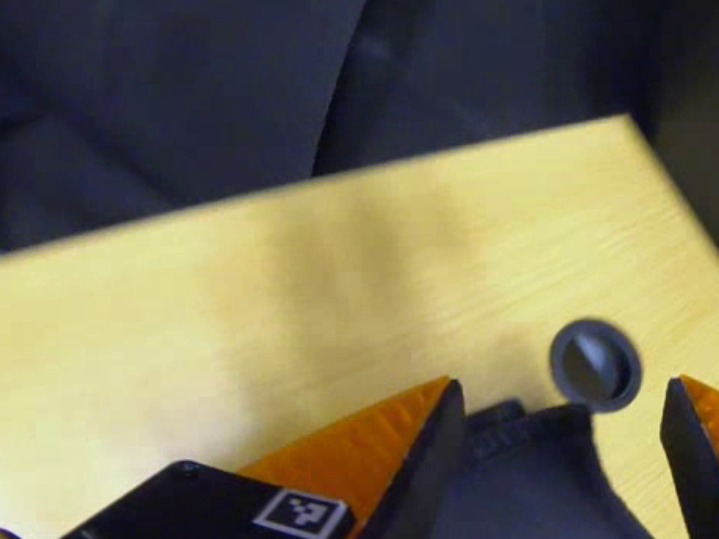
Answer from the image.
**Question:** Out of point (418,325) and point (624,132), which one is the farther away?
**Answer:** point (624,132)

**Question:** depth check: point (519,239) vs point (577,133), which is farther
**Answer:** point (577,133)

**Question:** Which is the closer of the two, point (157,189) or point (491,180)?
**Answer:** point (491,180)

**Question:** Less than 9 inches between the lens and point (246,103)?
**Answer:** No

